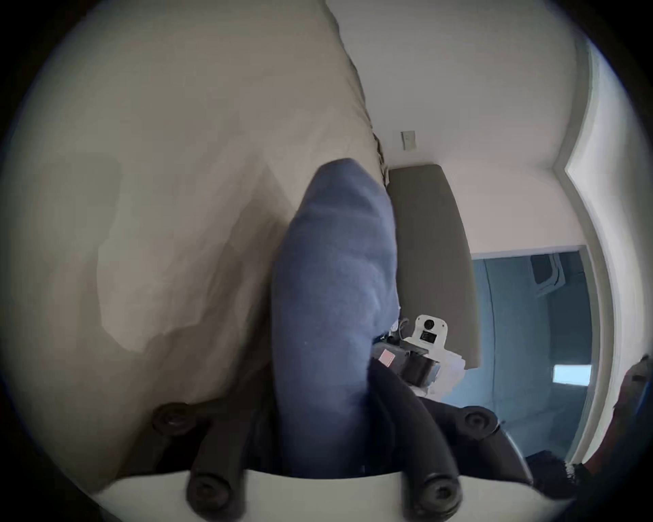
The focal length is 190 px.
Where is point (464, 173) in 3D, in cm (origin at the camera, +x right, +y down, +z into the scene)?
(120.8, -77.7, 130.5)

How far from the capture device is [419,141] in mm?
1157

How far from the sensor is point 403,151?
1272 millimetres

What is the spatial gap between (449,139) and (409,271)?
106.9cm

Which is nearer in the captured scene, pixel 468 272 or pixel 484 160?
pixel 468 272

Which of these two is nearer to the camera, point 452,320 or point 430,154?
point 452,320

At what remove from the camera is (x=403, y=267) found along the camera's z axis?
1.10 m

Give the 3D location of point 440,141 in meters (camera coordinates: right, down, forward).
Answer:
(0.856, -0.905, 1.110)

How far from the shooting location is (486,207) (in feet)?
3.91

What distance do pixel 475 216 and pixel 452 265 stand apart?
0.64 meters

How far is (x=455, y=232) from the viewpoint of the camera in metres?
1.04

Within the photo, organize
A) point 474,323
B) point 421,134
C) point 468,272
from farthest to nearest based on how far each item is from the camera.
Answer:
1. point 421,134
2. point 468,272
3. point 474,323

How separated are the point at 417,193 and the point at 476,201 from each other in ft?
1.92

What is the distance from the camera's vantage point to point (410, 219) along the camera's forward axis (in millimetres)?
1209

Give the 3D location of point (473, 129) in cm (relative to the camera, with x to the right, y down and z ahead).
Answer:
(107.3, -96.4, 91.6)

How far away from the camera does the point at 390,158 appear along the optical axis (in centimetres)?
136.1

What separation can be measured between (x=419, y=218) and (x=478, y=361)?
0.95 metres

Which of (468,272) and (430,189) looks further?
(430,189)

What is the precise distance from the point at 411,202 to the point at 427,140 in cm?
52.1

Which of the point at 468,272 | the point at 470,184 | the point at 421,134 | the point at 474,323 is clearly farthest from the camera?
the point at 470,184

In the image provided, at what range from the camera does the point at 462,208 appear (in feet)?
4.22

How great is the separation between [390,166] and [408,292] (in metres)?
1.05

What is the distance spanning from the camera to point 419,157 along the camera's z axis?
1.29m
